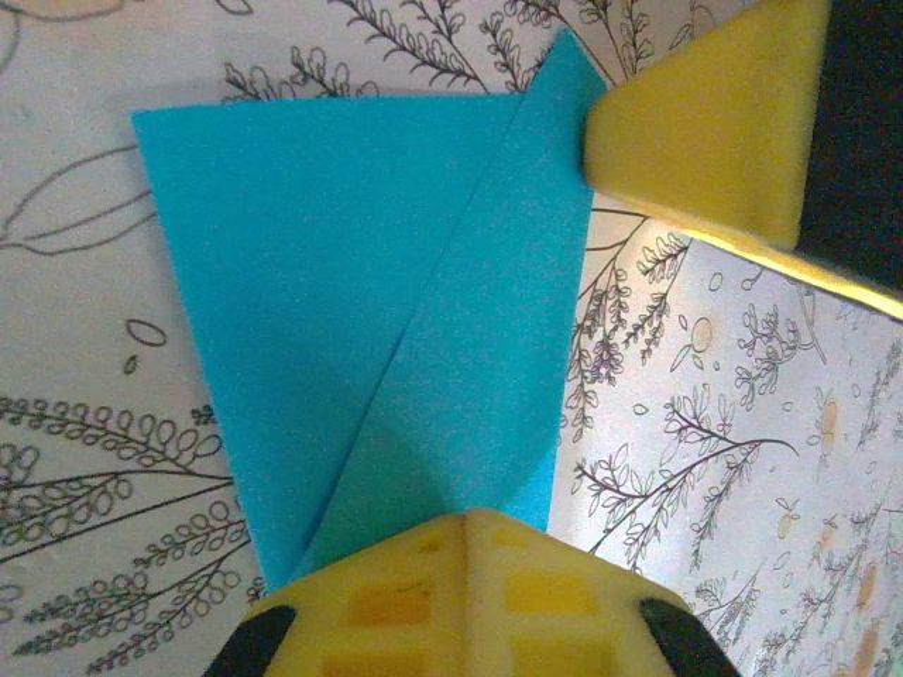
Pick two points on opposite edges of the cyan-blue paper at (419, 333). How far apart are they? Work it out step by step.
Real size ≈ 6.5 cm
Opposite edges: (367, 98), (458, 510)
Size in the image = √((458 - 367)² + (510 - 98)²) = 422 px
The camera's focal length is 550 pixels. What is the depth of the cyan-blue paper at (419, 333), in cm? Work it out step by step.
Depth = focal length × real size / size in the image = 550 × 6.5 / 422 = 8.5 cm
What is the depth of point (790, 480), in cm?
17.8
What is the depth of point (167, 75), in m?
0.061
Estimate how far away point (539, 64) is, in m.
0.094
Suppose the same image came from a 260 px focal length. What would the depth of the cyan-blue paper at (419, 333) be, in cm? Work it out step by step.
Depth = focal length × real size / size in the image = 260 × 6.5 / 422 = 4.0 cm
